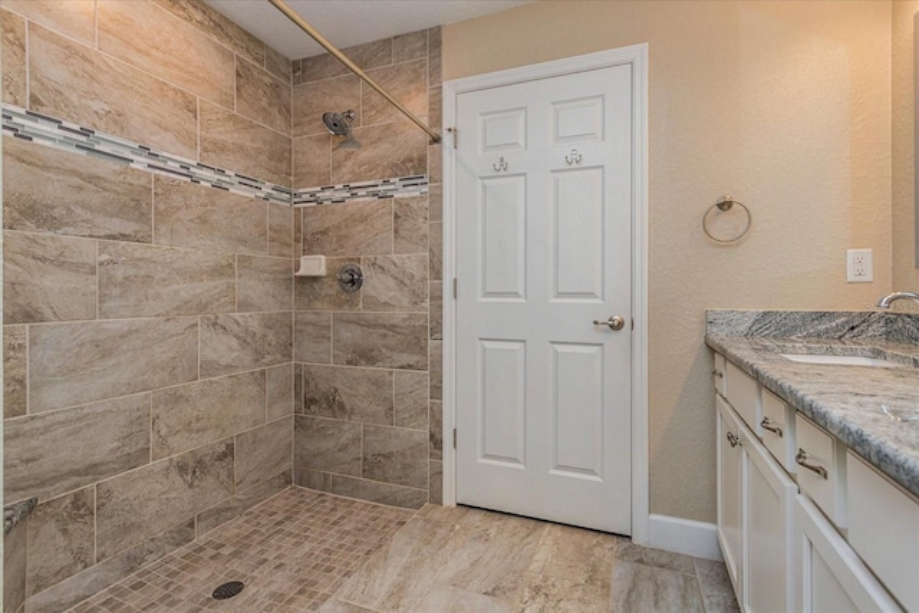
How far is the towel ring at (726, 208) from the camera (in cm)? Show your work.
Opposite edges: (700, 221), (753, 221)
Actual size ≈ 21.4 cm
Apparent size = 753 − 700 = 53 px
Focal length ≈ 480 px
Depth = focal length × actual size / apparent size = 480 × 21.4 / 53 = 193.8 cm
